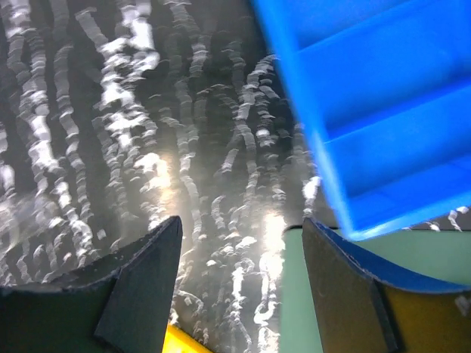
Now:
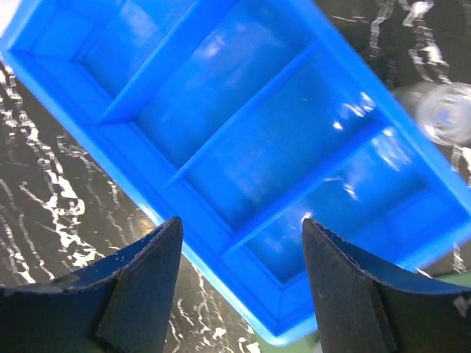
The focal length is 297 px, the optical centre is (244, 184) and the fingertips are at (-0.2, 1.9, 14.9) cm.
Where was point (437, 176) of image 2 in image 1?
out of view
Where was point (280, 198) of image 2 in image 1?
[380, 113]
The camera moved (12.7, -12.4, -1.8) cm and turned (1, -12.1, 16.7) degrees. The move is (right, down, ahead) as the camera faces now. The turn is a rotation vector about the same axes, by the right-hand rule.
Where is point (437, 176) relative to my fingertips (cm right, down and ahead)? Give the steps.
In image 1: out of view, so can't triangulate
Depth by eye ≈ 20.2 cm
Right of the camera ≈ 13.3 cm
Down from the camera ≈ -0.6 cm
From the fingertips = (right, down, depth) − fingertips = (13.3, -0.6, 20.2) − (-0.2, 1.9, 14.9) = (13.5, -2.5, 5.3) cm
Would closing now pinch that exact spot? no
